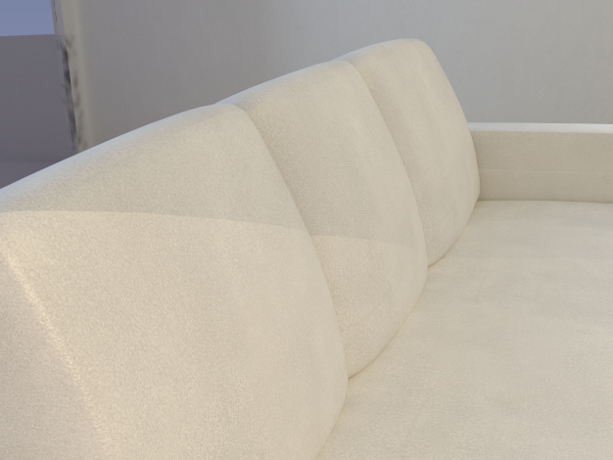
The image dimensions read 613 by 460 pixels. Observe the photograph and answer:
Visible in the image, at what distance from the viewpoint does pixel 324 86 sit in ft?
5.25

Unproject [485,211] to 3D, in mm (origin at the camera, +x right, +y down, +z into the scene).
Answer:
(484, -49, 2394)

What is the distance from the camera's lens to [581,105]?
13.6ft

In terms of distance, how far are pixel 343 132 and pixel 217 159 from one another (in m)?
0.47

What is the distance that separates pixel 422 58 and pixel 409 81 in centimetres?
22

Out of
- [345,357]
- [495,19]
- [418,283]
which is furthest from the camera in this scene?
[495,19]

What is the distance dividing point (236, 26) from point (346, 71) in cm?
299

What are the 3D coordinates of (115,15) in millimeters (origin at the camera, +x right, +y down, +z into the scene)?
(-1079, -1213, 4833)

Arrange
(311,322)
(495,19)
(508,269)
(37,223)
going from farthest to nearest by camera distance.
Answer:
(495,19)
(508,269)
(311,322)
(37,223)

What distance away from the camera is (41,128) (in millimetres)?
4730

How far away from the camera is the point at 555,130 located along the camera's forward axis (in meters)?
2.45

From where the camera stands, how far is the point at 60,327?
2.70ft

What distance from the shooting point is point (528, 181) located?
2.50m

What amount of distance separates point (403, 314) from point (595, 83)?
2811 mm

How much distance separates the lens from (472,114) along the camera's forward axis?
4314mm

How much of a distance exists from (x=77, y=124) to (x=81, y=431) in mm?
4382

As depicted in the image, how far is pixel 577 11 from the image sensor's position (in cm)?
402

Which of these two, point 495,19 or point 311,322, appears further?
point 495,19

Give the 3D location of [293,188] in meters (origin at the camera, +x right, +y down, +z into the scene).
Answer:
(-0.02, -0.07, 1.40)

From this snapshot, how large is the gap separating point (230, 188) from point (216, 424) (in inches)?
13.0

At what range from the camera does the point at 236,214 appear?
1.15 meters

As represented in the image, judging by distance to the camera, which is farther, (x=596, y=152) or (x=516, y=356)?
(x=596, y=152)

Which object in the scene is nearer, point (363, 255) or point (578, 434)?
point (578, 434)
